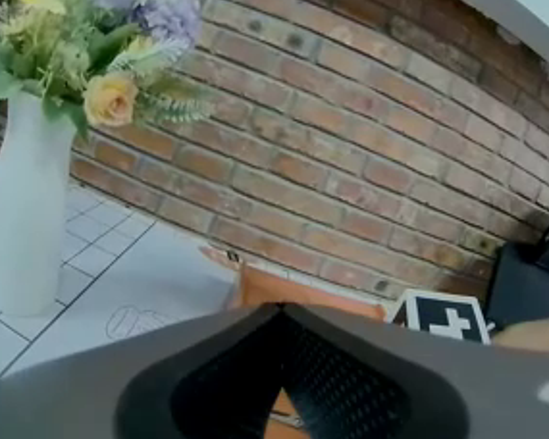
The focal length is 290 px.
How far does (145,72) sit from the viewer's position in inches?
7.19

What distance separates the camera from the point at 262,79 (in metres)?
0.510

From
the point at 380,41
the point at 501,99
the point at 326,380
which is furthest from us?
the point at 501,99

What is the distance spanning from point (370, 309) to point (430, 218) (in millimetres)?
285

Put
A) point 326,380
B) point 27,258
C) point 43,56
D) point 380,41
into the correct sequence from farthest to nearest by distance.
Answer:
point 380,41 → point 27,258 → point 43,56 → point 326,380

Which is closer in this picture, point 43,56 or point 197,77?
point 43,56

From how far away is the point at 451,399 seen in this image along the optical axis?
53 mm

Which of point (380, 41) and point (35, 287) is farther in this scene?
point (380, 41)

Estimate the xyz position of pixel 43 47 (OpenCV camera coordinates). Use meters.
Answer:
(-0.169, -0.116, 0.153)

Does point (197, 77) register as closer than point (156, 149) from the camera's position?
Yes

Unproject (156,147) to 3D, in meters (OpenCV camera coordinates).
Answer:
(-0.238, -0.140, 0.550)

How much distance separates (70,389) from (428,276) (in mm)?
736

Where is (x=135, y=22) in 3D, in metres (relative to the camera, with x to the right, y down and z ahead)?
(-0.108, -0.146, 0.176)

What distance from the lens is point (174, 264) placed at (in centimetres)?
49.3

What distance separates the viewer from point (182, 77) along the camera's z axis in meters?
0.507

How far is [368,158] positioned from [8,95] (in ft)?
1.853

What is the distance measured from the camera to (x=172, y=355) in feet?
0.251

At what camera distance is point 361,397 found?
0.243ft

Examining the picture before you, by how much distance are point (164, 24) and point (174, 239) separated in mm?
446

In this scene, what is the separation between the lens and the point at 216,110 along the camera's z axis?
0.529 metres

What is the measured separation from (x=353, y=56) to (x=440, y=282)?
1.844ft

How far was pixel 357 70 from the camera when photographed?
50.5cm

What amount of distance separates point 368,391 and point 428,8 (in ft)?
2.229
